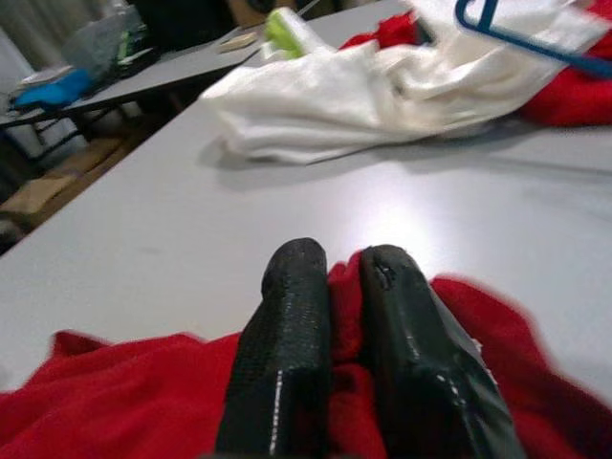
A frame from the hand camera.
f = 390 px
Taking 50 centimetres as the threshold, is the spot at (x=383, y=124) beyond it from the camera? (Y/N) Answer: N
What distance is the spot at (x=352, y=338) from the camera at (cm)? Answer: roughly 7.0 centimetres
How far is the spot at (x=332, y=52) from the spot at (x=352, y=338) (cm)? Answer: roughly 38.0 centimetres
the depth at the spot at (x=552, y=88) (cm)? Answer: roughly 30.4 centimetres
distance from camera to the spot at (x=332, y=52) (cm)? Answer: roughly 39.1 centimetres
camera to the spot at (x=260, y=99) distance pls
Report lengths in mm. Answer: roughly 410 millimetres
